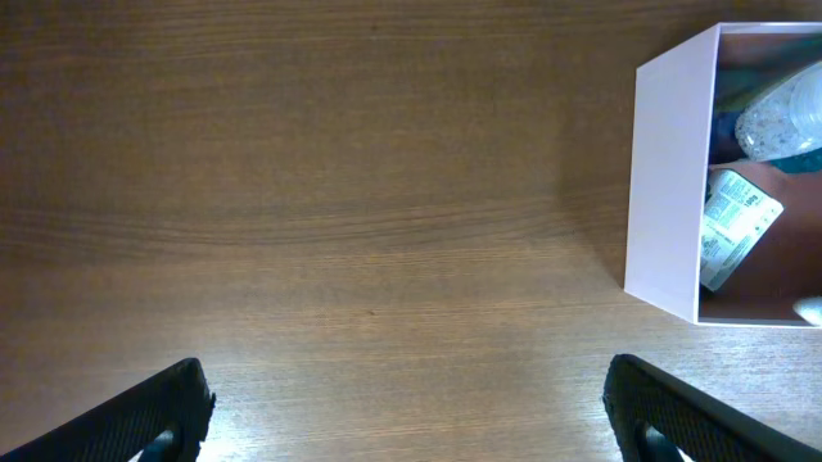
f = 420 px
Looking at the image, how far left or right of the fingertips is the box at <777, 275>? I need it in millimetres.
Close to 314 mm right.
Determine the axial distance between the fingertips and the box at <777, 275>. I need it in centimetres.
Roughly 23.3 cm ahead of the tips.
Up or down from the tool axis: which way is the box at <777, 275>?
Shift down.
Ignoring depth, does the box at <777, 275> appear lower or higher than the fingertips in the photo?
The box at <777, 275> is higher in the photo.
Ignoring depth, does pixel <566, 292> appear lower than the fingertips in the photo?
No.
